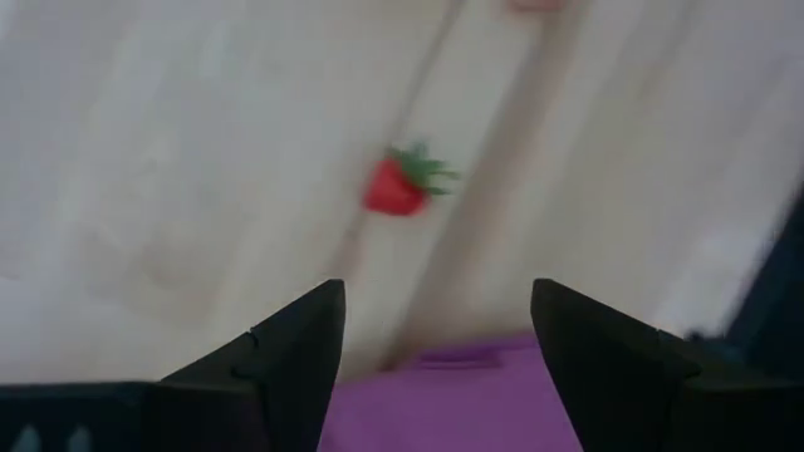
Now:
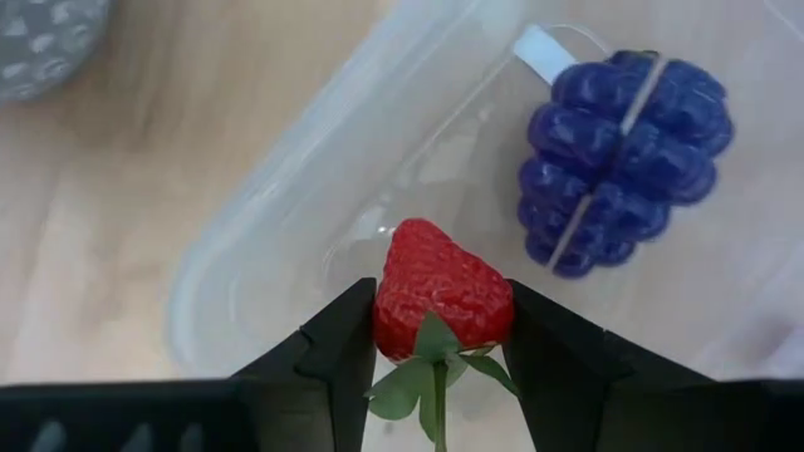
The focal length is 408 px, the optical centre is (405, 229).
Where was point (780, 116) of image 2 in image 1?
out of view
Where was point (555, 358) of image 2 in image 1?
on the gripper
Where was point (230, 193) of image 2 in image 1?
out of view
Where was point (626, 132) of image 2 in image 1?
out of view
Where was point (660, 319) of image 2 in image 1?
out of view
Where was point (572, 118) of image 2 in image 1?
out of view
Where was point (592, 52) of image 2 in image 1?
out of view
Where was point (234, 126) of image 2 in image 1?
out of view
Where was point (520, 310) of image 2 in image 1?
on the gripper
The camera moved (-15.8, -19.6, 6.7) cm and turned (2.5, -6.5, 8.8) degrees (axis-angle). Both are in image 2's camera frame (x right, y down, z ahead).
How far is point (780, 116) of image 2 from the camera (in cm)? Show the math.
Match in image 1: out of view, so can't triangulate
Depth by eye ≈ 14.1 cm
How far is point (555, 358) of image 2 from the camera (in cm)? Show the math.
Match in image 1: it moves with the camera, so can't triangulate
Depth by eye ≈ 7.3 cm
